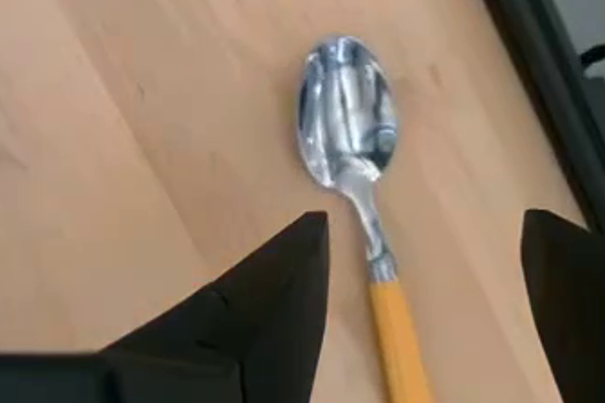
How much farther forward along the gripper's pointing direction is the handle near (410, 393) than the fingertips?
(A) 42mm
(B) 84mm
(B)
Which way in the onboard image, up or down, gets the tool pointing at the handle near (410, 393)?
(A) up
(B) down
(B)
